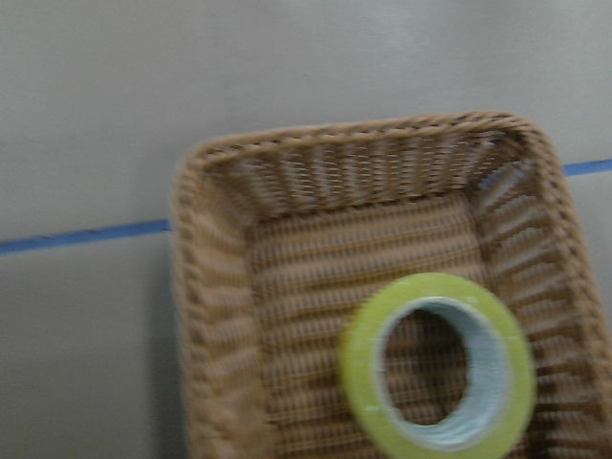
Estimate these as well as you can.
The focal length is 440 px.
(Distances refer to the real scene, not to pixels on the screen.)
Q1. I'm wondering how far pixel [185, 28] is from pixel [334, 16]. Reply in plain English.
A1. Close to 12.5 centimetres.

Q2. What distance is pixel [185, 28] from the camera at? Reply in plain English.
A2. Depth: 36.9 centimetres.

Q3. does pixel [75, 63] sit further than 20 centimetres away from the lens
Yes or no?
A3. Yes

Q4. how about pixel [334, 16], is it farther than 63 centimetres from the camera
Yes or no?
A4. No

